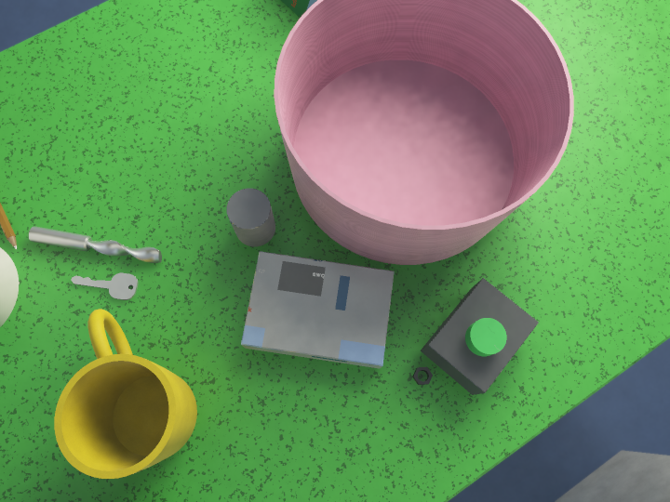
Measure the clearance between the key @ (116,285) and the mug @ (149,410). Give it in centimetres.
3
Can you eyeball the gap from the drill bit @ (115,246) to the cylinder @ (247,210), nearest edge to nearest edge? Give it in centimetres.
6
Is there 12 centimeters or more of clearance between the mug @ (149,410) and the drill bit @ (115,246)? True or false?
false
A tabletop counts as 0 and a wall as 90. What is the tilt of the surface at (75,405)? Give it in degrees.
88
